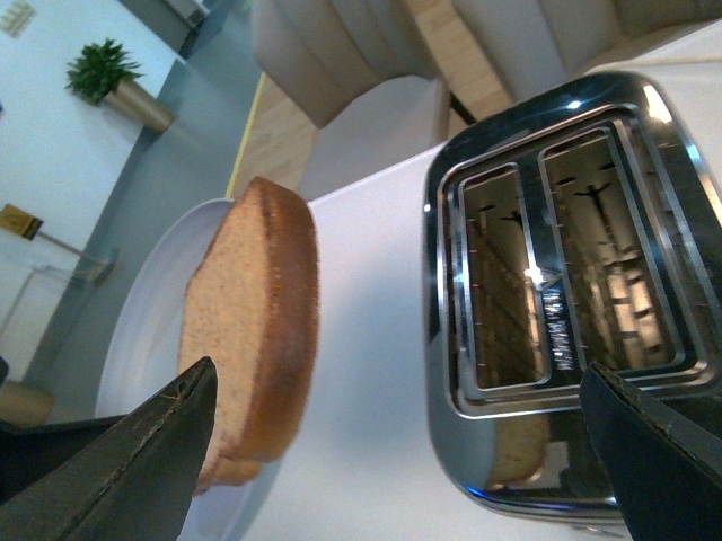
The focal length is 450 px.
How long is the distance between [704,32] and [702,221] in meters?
0.40

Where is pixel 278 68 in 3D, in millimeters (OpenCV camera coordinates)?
(-229, -576, 1238)

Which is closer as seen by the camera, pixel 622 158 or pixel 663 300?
pixel 663 300

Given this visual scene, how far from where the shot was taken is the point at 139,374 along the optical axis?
308 mm

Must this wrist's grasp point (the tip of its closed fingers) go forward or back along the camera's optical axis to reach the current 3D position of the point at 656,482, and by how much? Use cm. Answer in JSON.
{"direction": "back", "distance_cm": 2.2}

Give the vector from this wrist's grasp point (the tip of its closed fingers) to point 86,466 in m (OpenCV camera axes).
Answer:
(-0.049, 0.006, -0.033)

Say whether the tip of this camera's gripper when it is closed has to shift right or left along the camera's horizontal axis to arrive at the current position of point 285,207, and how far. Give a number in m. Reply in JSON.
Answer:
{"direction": "left", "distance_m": 0.033}

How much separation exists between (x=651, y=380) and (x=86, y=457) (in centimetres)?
19.5

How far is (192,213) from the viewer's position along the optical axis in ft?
1.03

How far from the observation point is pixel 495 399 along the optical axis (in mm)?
216

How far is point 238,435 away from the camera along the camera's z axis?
0.13m

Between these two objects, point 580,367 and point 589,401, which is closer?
point 589,401

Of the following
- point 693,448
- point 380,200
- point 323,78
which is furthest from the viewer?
point 323,78

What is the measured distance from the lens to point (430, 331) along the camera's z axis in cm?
25.9

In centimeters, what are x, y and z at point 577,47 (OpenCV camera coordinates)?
(43.3, -45.7, 89.0)

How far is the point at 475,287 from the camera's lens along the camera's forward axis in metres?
0.27

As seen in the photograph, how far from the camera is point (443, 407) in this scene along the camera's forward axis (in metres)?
0.23

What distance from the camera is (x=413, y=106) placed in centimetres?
116.3

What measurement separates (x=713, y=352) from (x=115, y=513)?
20.4 centimetres

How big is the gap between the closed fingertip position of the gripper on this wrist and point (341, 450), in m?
0.42

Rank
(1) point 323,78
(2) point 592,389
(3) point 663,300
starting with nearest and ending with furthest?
(2) point 592,389 → (3) point 663,300 → (1) point 323,78

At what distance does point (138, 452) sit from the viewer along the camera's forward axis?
0.07 meters

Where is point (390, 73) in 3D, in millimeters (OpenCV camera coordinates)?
(84, -569, 1258)

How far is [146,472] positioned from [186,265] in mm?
274

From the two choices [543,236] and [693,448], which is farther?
[543,236]

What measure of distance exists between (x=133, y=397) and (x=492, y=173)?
28.0cm

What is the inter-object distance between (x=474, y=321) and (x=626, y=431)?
0.17 meters
